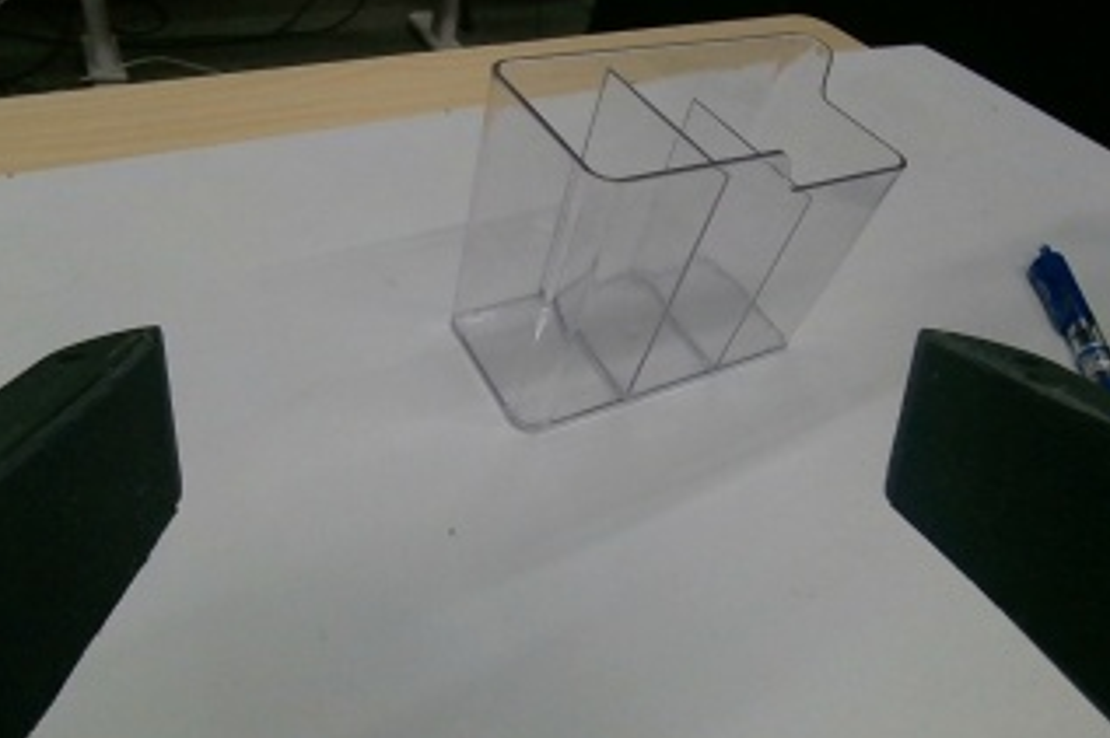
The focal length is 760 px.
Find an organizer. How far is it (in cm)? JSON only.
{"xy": [681, 183], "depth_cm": 19.1}
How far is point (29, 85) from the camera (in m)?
1.406
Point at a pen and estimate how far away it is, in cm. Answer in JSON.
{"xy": [1052, 281], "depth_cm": 34.7}
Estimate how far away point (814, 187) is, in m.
0.223
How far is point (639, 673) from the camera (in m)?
0.204
